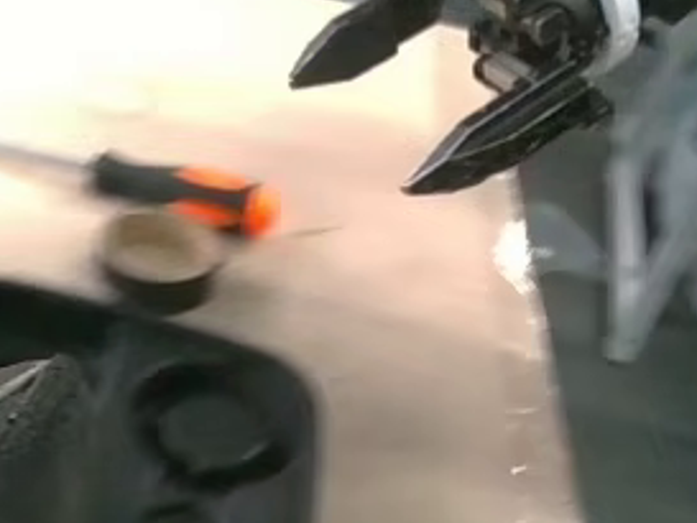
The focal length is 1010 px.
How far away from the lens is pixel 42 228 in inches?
15.78

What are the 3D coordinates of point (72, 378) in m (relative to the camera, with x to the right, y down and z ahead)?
(-0.026, 0.011, 0.093)

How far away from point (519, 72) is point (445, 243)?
12.6 cm

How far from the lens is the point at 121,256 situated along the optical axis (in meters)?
0.396

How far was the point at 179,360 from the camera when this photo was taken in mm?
335

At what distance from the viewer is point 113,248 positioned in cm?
39.7

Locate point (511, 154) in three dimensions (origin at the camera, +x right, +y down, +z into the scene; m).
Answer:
(0.058, -0.038, 0.362)

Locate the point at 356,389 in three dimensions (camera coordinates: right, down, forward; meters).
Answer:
(0.003, 0.048, 0.379)

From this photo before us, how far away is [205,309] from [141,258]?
0.108 ft

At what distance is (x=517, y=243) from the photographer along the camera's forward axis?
495 mm

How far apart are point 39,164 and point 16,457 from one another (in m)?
0.380

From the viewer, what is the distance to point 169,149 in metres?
0.478

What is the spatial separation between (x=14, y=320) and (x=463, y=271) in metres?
0.210

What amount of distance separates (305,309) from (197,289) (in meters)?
0.047

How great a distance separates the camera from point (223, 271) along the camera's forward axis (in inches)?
16.37

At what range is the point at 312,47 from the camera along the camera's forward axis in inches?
15.89

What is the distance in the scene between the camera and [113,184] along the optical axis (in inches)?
17.00

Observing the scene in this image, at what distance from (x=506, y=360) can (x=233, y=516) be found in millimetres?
166
